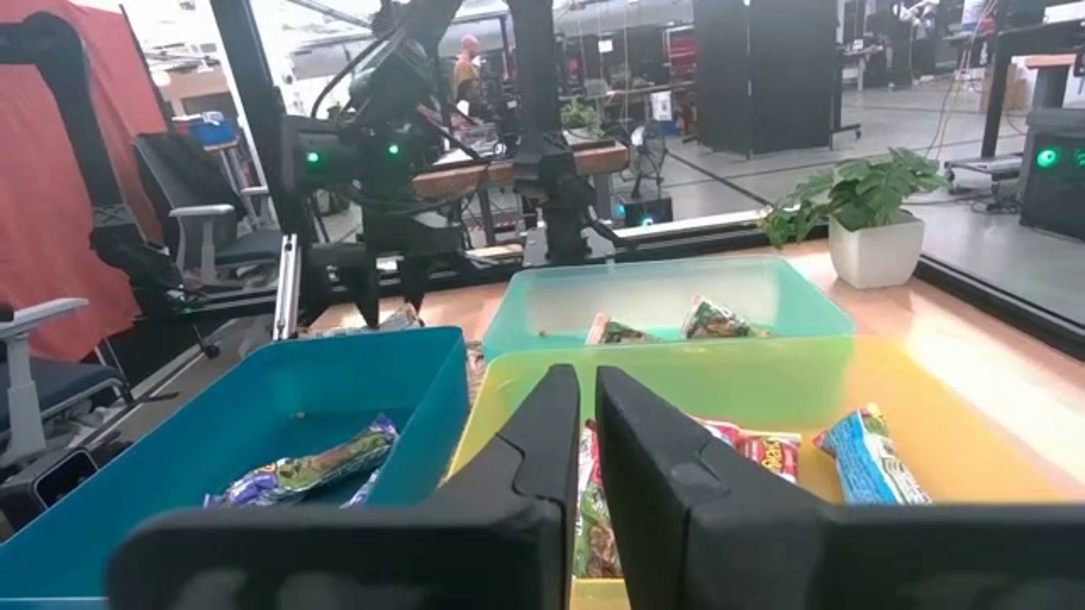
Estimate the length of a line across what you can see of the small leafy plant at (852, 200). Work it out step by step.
Real size ≈ 6.4 cm
Opposite edges: (841, 165), (862, 228)
Apparent size = √((862 − 841)² + (228 − 165)²) = 66 px
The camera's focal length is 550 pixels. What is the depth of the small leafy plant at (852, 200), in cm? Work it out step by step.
Depth = focal length × real size / apparent size = 550 × 6.4 / 66 = 53.3 cm
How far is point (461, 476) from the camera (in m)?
0.064
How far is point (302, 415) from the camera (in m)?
0.473
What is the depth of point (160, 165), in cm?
224.6
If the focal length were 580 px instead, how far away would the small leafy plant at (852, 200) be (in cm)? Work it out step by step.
Depth = focal length × real size / apparent size = 580 × 6.4 / 66 = 56.2 cm
